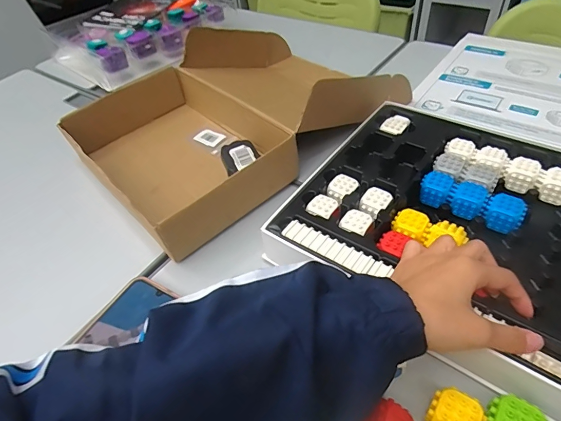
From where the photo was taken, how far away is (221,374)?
230mm

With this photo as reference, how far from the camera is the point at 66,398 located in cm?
21.0

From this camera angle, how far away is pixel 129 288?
1.358 ft

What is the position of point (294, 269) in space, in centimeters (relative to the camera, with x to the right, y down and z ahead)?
(1.2, 4.9, 31.4)

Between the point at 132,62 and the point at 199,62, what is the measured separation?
20.2 centimetres

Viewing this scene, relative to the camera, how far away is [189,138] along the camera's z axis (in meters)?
0.600

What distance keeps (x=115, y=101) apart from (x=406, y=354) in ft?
1.778

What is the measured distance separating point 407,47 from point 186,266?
25.11 inches

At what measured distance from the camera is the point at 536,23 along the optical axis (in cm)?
75.4

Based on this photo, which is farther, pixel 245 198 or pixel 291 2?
pixel 291 2

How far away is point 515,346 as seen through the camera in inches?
11.34

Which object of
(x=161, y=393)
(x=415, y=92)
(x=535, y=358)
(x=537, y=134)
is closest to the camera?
(x=161, y=393)

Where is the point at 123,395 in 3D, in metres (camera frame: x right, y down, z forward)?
(-0.090, 0.106, 0.216)

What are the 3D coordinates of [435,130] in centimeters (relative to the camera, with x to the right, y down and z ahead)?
(20.4, -10.6, 49.9)

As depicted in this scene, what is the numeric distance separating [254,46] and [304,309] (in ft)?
1.939

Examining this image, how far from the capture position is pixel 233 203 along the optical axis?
1.482 ft

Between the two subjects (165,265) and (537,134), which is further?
(537,134)

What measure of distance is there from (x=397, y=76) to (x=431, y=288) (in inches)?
15.25

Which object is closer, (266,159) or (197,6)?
(266,159)

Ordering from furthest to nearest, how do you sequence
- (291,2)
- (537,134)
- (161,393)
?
1. (291,2)
2. (537,134)
3. (161,393)

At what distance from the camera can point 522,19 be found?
0.756m

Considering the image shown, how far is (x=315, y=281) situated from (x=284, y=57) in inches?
23.67

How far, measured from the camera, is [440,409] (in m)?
0.281
